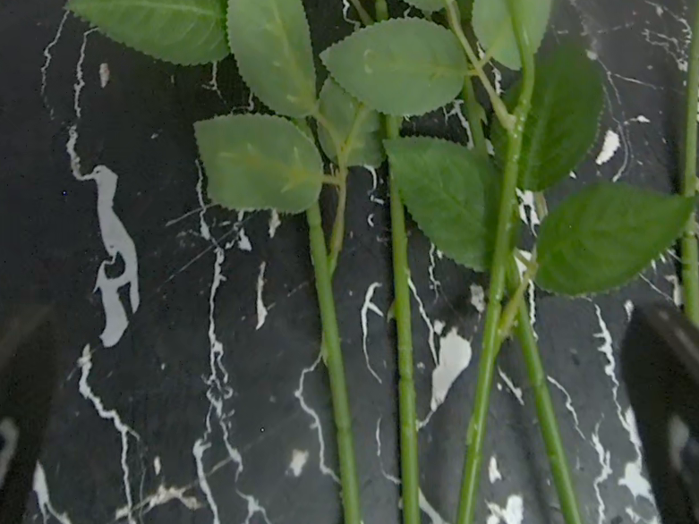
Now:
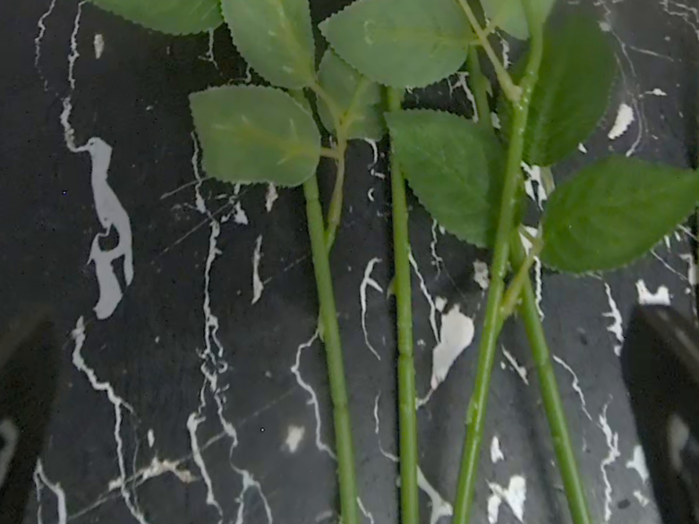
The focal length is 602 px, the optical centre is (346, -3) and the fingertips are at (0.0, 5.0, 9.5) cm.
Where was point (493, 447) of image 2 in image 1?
[491, 467]
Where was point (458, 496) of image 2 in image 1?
[459, 517]
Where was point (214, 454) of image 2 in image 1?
[219, 480]
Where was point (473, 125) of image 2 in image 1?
[468, 152]
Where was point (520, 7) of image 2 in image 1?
[513, 38]
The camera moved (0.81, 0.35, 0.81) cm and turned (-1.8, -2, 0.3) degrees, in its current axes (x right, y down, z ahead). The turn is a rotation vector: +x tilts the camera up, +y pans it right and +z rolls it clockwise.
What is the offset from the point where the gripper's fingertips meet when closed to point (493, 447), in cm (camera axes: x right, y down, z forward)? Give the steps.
Match in image 1: (491, 467)
Lens distortion: small
With the camera's turn undone = (491, 467) rotated by (1.8, 2, -0.3) degrees = (512, 441)
Disparity in x = 512 - 493 = 19 px
Pixels from centre = 512 - 346 = 166 px
Depth = (focal length * move right - pixels from centre * move ahead) / disparity = (602 * 0.81 - 166 * 0.81) / 19 = (487.62 - 134.46) / 19 = 353.16 / 19 = 18.6 cm
Right of the camera ≈ 4.6 cm
Down from the camera ≈ 13.1 cm
From the fingertips = (right, down, depth) - fingertips = (4.6, 13.1, 18.6) - (0.0, 5.0, 9.5) = (4.6, 8.1, 9.1) cm
Between the fingers? no
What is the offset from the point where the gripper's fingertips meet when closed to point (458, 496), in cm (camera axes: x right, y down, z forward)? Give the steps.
Match in image 1: (459, 517)
Lens distortion: small
With the camera's turn undone = (459, 517) rotated by (1.8, 2, -0.3) degrees = (480, 488)
Disparity in x = 480 - 458 = 22 px
Pixels from centre = 480 - 346 = 134 px
Depth = (focal length * move right - pixels from centre * move ahead) / disparity = (602 * 0.81 - 134 * 0.81) / 22 = (487.62 - 108.54) / 22 = 379.08 / 22 = 17.2 cm
Right of the camera ≈ 3.2 cm
Down from the camera ≈ 13.4 cm
From the fingertips = (right, down, depth) - fingertips = (3.2, 13.4, 17.2) - (0.0, 5.0, 9.5) = (3.2, 8.4, 7.7) cm
Between the fingers? no
